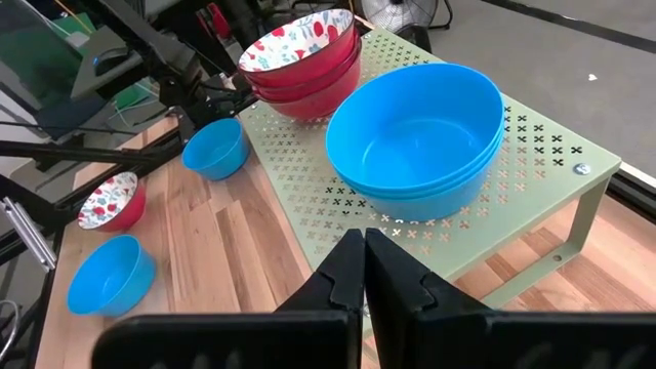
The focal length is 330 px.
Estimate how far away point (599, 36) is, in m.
1.56
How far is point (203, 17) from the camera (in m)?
1.04
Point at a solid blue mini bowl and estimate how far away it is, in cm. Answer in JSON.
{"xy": [415, 126], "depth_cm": 27.1}
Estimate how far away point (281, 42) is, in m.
0.36
